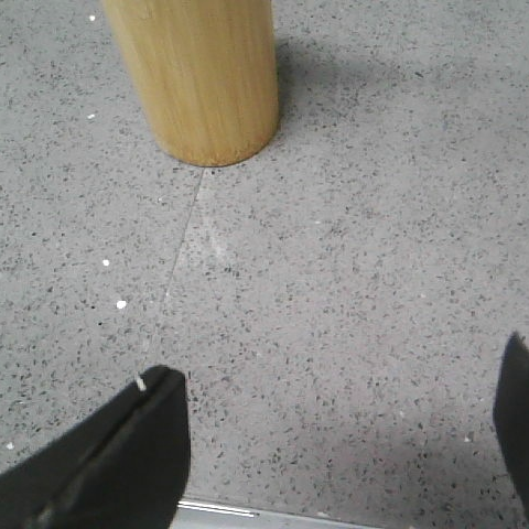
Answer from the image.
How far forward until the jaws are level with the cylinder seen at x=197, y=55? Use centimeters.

17.3

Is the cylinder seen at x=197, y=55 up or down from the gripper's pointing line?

up

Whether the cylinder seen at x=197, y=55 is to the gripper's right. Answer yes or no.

No

